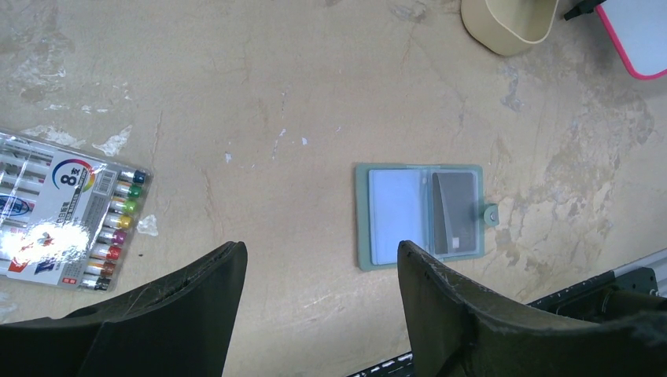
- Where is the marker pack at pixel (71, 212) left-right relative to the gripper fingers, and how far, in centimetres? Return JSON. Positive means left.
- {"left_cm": 18.6}
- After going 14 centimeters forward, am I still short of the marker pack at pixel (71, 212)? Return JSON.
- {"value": false}
